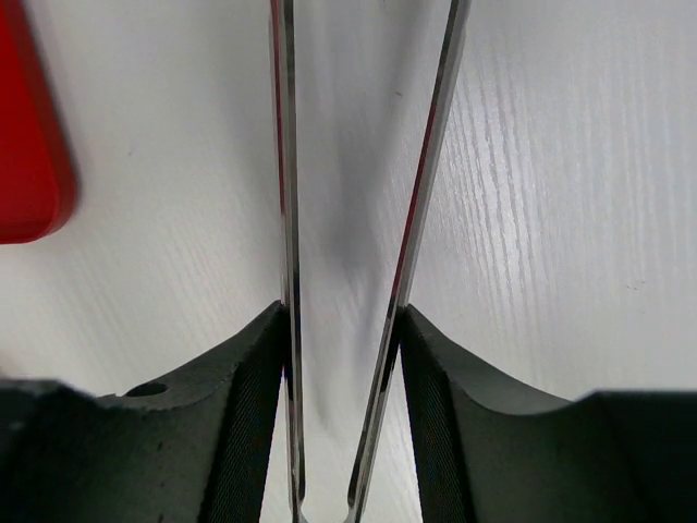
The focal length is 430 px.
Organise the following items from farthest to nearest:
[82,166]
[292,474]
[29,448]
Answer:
[292,474], [82,166], [29,448]

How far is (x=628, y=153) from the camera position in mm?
155

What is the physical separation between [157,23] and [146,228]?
0.248 ft

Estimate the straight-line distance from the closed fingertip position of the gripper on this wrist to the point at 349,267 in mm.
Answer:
30

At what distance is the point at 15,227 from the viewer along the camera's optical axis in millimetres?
170

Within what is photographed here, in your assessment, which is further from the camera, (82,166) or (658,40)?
(82,166)

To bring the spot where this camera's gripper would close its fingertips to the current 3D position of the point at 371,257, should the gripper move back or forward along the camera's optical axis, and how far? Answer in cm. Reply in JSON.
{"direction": "forward", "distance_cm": 2.4}

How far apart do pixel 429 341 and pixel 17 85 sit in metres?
0.17

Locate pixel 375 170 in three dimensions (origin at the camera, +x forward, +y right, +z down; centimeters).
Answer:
(16.1, 0.9, -3.4)

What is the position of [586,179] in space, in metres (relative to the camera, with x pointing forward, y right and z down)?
(0.159, 0.089, -0.031)

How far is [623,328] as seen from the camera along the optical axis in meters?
0.18

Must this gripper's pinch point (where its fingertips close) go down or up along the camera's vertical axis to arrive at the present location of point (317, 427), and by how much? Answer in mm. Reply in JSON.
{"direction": "down", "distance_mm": 63}

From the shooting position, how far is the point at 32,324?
191 millimetres

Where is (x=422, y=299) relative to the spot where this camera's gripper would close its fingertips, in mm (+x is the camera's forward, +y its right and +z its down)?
(30, 33, -2)

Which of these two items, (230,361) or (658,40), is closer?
(230,361)

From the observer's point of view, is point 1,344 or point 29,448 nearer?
point 29,448

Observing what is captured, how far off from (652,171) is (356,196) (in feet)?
0.36

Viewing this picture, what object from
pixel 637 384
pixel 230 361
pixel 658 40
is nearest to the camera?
pixel 230 361

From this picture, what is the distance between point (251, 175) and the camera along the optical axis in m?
0.16

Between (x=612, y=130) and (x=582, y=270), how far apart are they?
0.06 meters

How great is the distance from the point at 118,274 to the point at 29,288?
4.2 cm

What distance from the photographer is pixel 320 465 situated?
0.21 meters

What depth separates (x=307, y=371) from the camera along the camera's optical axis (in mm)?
194

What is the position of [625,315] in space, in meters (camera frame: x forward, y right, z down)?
(0.178, 0.116, 0.023)

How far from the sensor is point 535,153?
15.6 cm

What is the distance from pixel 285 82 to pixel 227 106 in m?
0.02

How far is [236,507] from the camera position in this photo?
0.08 meters
